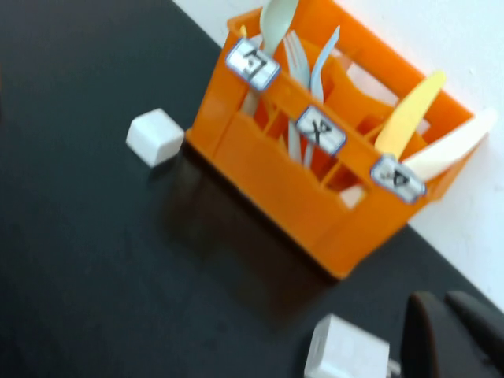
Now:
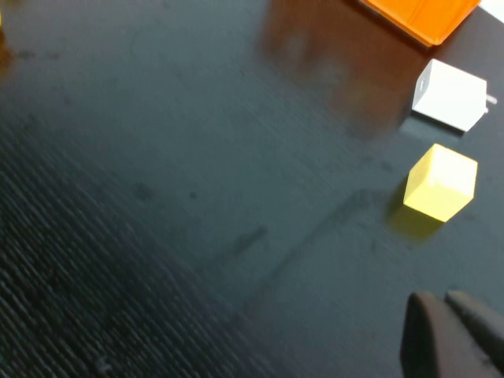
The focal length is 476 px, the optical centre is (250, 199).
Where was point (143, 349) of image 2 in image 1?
out of view
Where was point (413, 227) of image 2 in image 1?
out of view
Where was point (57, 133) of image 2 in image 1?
out of view
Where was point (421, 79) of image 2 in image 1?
[318, 336]
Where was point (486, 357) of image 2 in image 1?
on the gripper
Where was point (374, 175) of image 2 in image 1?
out of view
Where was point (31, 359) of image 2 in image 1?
out of view
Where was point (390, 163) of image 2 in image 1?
out of view
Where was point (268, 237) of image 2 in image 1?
out of view
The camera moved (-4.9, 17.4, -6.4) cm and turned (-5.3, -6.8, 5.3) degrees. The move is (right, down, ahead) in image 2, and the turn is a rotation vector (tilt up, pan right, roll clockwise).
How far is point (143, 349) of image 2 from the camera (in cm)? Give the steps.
Match in image 1: out of view, so can't triangulate
Estimated depth ≈ 26.8 cm
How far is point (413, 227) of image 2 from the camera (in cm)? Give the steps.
Match in image 1: out of view, so can't triangulate
Estimated depth ≈ 35.9 cm
